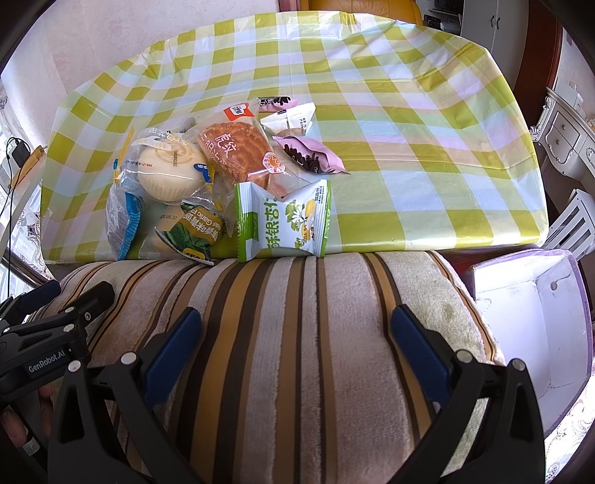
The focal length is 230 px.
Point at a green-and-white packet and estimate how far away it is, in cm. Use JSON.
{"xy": [283, 223], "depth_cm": 15.5}
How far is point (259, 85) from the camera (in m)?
0.38
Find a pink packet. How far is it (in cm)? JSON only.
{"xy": [309, 156], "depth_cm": 21.7}
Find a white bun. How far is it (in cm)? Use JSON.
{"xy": [171, 175], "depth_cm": 16.5}
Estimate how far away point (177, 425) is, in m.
0.06
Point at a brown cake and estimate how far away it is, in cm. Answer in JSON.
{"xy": [238, 153], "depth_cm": 16.7}
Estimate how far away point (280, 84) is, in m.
0.38
